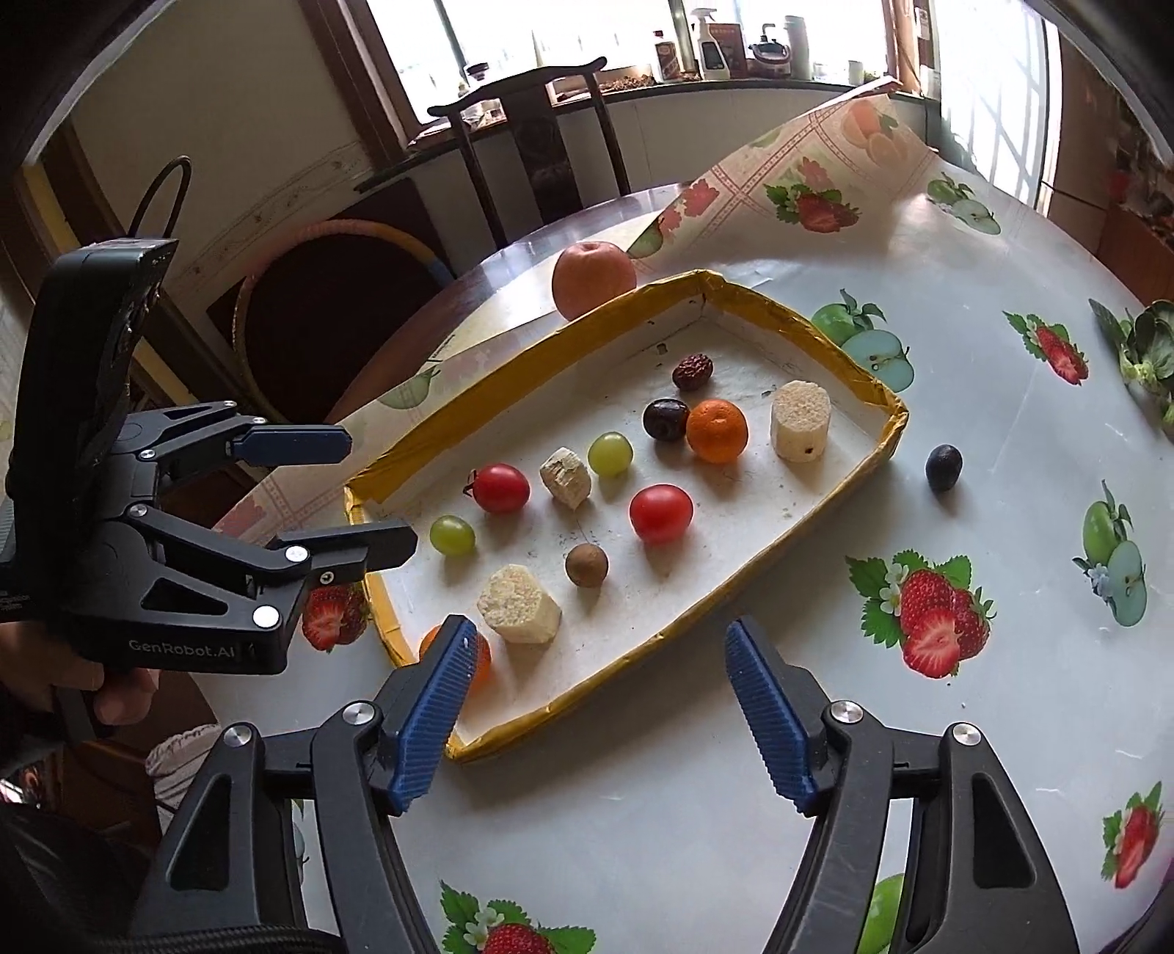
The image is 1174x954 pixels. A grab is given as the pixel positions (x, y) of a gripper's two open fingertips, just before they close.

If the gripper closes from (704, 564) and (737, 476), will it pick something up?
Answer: No

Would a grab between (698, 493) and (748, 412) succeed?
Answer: Yes

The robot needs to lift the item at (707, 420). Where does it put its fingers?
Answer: [[640, 411], [749, 476]]

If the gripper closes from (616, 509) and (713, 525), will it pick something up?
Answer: Yes

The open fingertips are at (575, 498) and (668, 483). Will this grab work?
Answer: No

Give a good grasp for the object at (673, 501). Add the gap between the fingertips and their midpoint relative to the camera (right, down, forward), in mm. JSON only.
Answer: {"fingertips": [[614, 533], [714, 519]], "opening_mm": 53, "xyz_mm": [35, 11, 236]}

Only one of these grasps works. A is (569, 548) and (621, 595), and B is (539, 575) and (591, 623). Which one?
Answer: A

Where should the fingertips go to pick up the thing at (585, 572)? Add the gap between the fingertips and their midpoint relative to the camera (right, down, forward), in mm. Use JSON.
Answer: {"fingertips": [[558, 559], [628, 583]], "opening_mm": 41, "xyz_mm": [-3, 35, 231]}

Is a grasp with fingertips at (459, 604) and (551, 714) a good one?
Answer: No

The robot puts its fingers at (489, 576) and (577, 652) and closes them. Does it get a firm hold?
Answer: Yes

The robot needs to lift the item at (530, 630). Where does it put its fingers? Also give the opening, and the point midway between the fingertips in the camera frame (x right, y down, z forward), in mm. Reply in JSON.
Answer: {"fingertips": [[491, 561], [582, 666]], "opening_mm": 79, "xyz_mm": [-33, 54, 222]}

